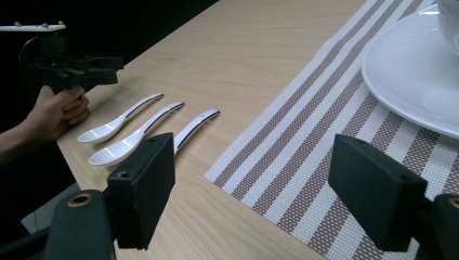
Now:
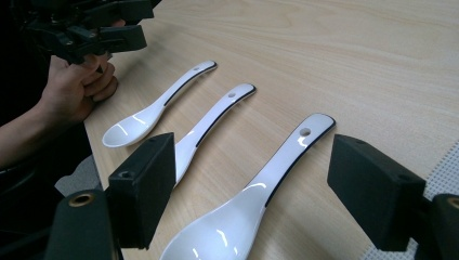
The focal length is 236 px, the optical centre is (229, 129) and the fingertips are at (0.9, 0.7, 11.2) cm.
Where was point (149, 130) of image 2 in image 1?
[114, 134]
